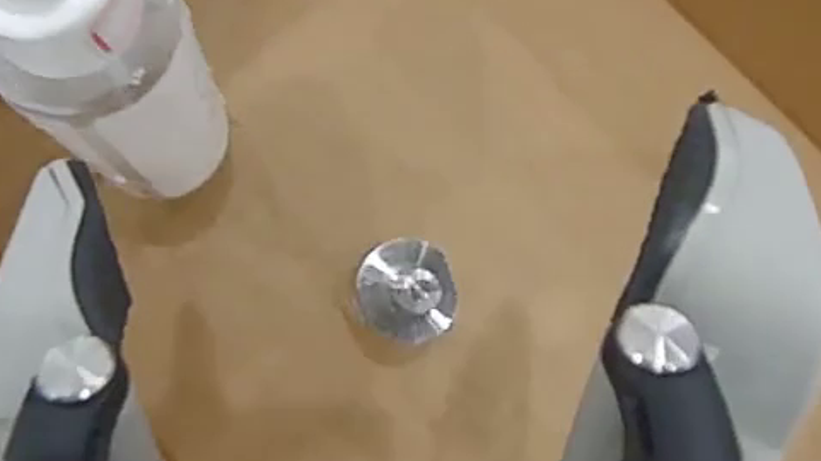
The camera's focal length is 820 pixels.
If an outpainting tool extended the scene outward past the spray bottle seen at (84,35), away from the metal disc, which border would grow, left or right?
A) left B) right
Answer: A
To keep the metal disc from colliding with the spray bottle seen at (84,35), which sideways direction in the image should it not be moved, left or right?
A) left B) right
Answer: A
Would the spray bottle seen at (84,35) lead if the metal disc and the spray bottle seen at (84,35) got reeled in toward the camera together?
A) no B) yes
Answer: B
